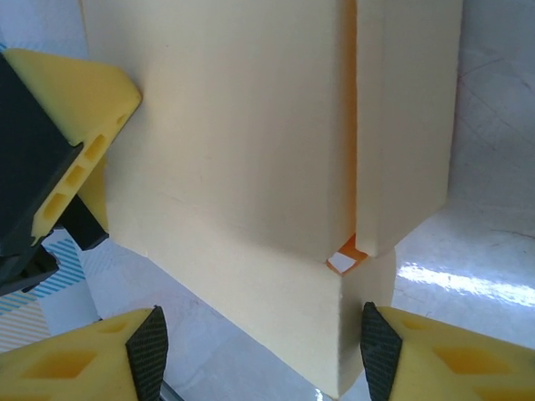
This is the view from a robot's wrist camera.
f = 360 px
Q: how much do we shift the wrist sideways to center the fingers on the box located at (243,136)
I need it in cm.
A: 0.5 to the left
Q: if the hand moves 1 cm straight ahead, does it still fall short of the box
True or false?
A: True
